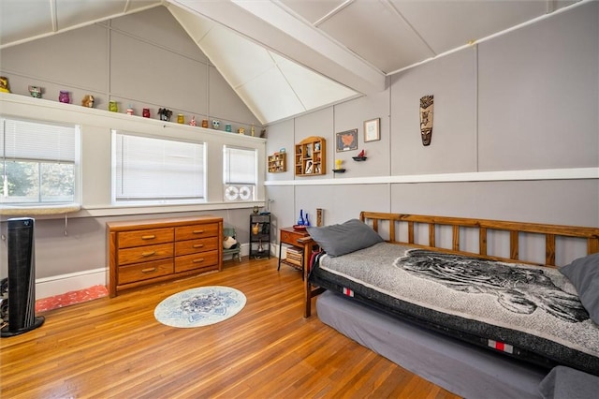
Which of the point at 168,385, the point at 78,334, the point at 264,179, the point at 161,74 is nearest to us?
the point at 168,385

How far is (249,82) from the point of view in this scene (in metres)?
3.95

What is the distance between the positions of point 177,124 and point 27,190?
1805 millimetres

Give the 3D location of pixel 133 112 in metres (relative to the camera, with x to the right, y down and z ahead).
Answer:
(-2.25, -1.17, 3.23)

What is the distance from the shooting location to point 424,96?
2.57m

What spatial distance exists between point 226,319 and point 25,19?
3.46m

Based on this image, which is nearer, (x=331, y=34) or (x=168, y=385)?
(x=168, y=385)

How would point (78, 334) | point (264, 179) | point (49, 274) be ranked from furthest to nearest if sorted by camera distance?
point (264, 179)
point (49, 274)
point (78, 334)

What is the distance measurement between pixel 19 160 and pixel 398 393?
408cm

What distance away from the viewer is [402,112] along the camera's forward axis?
9.00ft

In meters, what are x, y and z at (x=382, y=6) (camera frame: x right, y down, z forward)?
(0.68, -1.58, 1.95)

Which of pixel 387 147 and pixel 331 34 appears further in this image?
pixel 387 147

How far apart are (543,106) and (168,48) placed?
4460mm

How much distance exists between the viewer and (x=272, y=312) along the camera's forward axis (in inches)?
95.5

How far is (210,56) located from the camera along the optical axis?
3.89 m

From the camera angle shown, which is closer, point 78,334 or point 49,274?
point 78,334

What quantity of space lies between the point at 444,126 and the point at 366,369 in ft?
7.63

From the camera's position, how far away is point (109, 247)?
8.87 feet

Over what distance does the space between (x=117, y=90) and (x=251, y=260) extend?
308cm

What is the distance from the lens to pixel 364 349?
6.21 feet

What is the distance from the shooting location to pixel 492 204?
2191 millimetres

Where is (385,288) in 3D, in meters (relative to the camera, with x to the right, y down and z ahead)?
(0.64, 0.66, 1.79)

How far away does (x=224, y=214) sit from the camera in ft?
13.7
